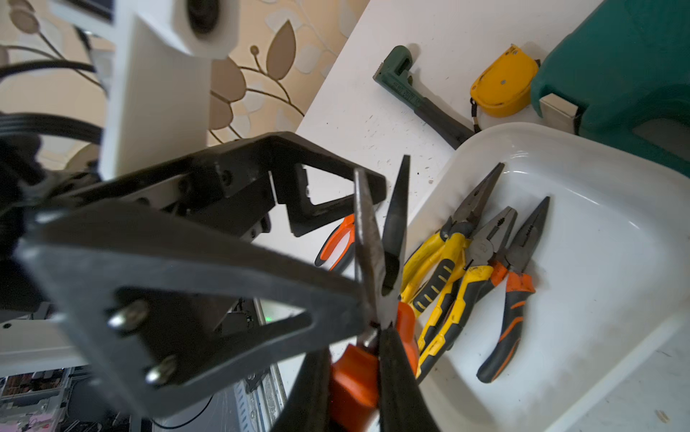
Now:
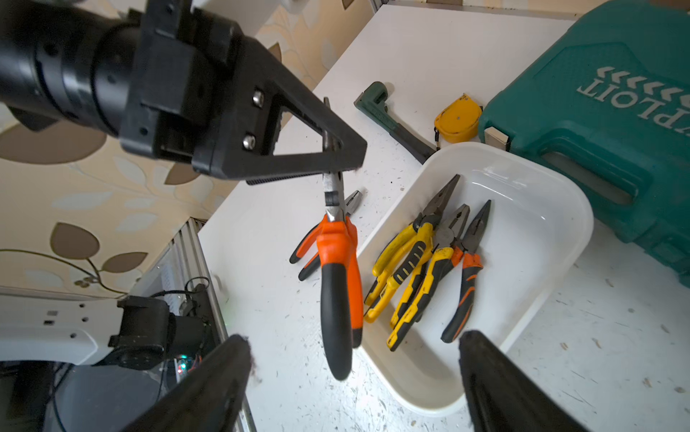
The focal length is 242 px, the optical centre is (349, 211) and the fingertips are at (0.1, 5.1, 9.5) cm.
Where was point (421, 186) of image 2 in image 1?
[451, 181]
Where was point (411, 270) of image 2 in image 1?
[441, 287]
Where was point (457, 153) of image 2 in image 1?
[500, 138]
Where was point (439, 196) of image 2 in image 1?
[475, 194]
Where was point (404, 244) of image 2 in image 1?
[431, 256]
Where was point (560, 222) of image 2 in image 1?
[662, 232]
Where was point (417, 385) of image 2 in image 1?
[448, 426]
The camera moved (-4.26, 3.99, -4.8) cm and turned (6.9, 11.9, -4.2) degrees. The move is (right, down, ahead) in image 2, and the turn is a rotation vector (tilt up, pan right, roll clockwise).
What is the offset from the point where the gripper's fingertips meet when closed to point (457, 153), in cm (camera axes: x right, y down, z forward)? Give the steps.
Same point in image 1: (500, 138)
Lens distortion: small
With the camera's turn undone = (500, 138) rotated by (-6.9, -11.9, 4.2) degrees = (438, 182)
Parallax in y = 182 - 153 = 29 px
Pixels from centre = 182 - 211 = -29 px
Depth = (focal length * move down - pixels from centre * move ahead) / parallax = (242 * 3.99 - (-29) * (-4.8)) / 29 = (965.58 - 139.2) / 29 = 826.38 / 29 = 28.5 cm
Right of the camera ≈ 12.8 cm
Down from the camera ≈ -6.3 cm
From the fingertips = (right, down, depth) - fingertips = (12.8, -6.3, 28.5) - (0.1, 5.1, 9.5) = (12.7, -11.4, 19.0) cm
Is that point where the fingertips would close? no
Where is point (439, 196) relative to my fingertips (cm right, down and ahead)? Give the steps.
Same point in image 1: (475, 194)
Lens distortion: small
With the camera's turn undone = (475, 194) rotated by (-6.9, -11.9, 4.2) degrees = (416, 230)
Parallax in y = 230 - 196 = 34 px
Pixels from centre = 230 - 211 = 19 px
Depth = (focal length * move down - pixels from centre * move ahead) / parallax = (242 * 3.99 - 19 * (-4.8)) / 34 = (965.58 - (-91.2)) / 34 = 1056.78 / 34 = 31.1 cm
Right of the camera ≈ 11.7 cm
Down from the camera ≈ -1.8 cm
From the fingertips = (right, down, depth) - fingertips = (11.7, -1.8, 31.1) - (0.1, 5.1, 9.5) = (11.6, -6.9, 21.6) cm
Is that point where the fingertips would close? no
